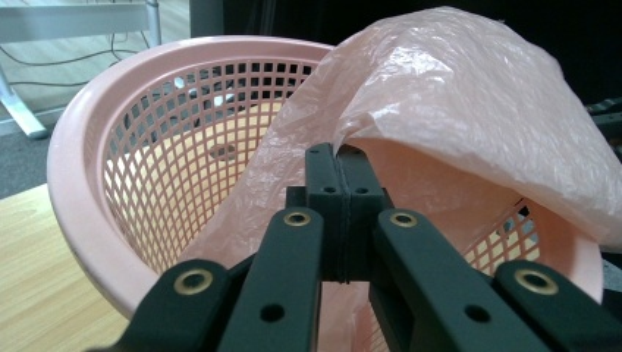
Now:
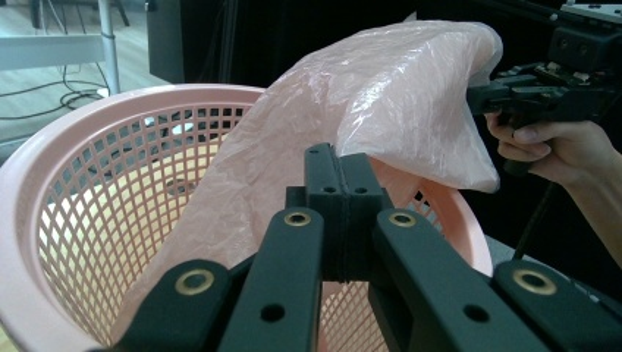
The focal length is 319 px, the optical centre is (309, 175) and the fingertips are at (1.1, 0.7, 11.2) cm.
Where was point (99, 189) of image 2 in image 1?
[146, 150]
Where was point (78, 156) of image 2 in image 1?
[127, 112]
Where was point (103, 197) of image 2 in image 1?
[151, 158]
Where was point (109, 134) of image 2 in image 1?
[154, 90]
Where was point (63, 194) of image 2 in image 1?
[118, 152]
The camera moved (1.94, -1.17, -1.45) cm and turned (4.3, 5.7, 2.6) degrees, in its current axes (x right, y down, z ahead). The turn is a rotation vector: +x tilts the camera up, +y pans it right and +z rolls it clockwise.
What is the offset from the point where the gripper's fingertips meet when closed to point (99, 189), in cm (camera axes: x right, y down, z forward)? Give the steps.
Same point in image 1: (146, 150)
Lens distortion: small, but the parallax is too slight for a reliable depth
Depth by eye ~ 22.9 cm
Right of the camera ~ -15.3 cm
Down from the camera ~ 1.1 cm
Offset = (right, down, depth) - fingertips = (-15.3, 1.1, 22.9) - (1.1, 0.7, 11.2) = (-16.4, 0.4, 11.7) cm
Between the fingers? no
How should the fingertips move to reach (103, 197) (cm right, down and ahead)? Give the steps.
Same point in image 1: (151, 158)
Lens distortion: small
Without the rotation = (151, 158) rotated by (-4.3, -5.7, -2.6) degrees = (109, 190)
Disparity in y = 190 - 197 = -7 px, too small to triangulate
Depth by eye ~ 23.4 cm
Right of the camera ~ -15.3 cm
Down from the camera ~ 1.6 cm
Offset = (right, down, depth) - fingertips = (-15.3, 1.6, 23.4) - (1.1, 0.7, 11.2) = (-16.4, 0.9, 12.2) cm
Between the fingers? no
